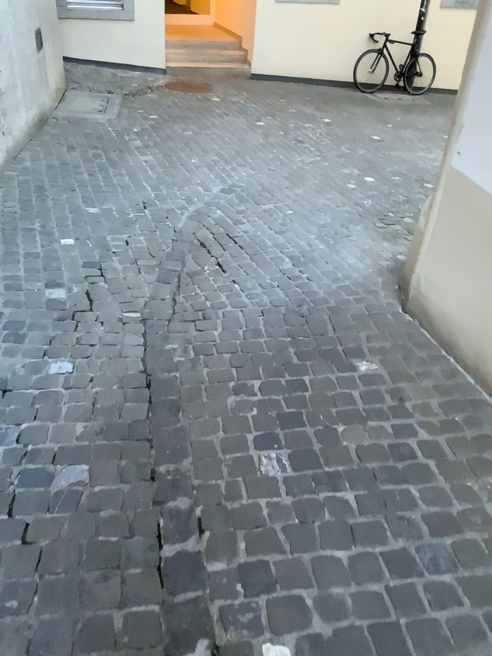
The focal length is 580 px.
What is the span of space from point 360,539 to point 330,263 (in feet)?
6.74

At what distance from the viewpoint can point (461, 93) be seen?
234cm

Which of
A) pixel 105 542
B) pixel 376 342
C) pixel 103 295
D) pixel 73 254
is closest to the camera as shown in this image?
pixel 105 542

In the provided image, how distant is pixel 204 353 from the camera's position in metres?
2.54

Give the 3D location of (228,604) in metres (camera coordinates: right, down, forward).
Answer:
(-0.04, 0.70, 1.49)

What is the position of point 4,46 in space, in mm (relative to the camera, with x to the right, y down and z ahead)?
(-1844, -2148, 4386)

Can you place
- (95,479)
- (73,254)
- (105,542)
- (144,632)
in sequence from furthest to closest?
(73,254), (95,479), (105,542), (144,632)

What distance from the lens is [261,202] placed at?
443cm

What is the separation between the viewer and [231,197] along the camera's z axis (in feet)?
14.8

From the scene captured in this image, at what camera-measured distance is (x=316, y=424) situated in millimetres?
2129

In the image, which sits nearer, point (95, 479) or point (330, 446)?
point (95, 479)

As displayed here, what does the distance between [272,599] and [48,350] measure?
4.78 feet

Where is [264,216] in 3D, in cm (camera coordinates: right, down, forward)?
(13, -80, 416)

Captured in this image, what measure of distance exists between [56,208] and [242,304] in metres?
1.76

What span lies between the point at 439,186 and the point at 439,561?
1.58m

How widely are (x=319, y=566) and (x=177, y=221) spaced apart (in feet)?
9.24

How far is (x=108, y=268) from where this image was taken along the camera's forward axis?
10.6 ft

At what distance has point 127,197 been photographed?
4.30 m

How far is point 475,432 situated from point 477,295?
555mm

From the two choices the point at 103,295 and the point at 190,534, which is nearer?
the point at 190,534

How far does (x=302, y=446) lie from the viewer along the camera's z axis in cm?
202

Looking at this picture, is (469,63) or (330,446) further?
(469,63)

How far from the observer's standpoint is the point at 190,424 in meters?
2.11
